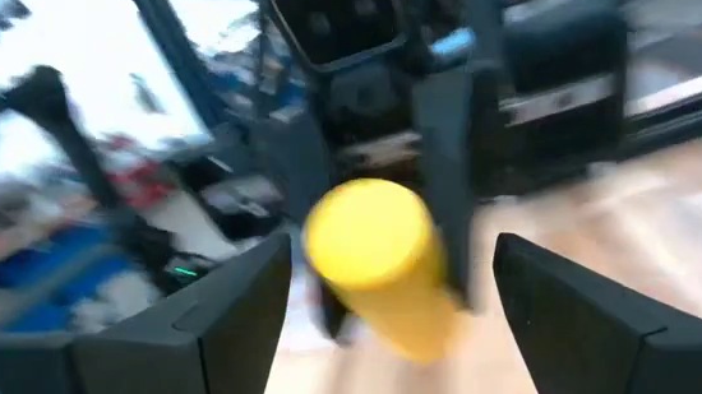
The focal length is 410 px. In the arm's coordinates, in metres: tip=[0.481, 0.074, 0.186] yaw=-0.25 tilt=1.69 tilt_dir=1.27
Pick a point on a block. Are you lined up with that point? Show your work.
Block: pixel (377, 260)
Where the gripper would land if it went straight down: (396, 254)
Error right in the image ≈ -0.004 m
Error up in the image ≈ -0.012 m
Image right, in the arm's axes = (cos(yaw), sin(yaw)) = (cos(-0.25), sin(-0.25)) = (0.969, -0.247)
Image up, in the arm's axes = (-sin(yaw), cos(yaw)) = (0.247, 0.969)
Move = error right * image right + error up * image up = -0.004 * (0.969, -0.247) + (-0.012) * (0.247, 0.969) = (-0.007, -0.011) m
New position = tip + move = (0.481, 0.074) + (-0.007, -0.011) = (0.474, 0.063) m
Distance to move = sqrt((-0.007)^2 + (-0.011)^2) = 0.013 m
Lined up (within 0.02 m)? 0.013 < 0.02, so yes
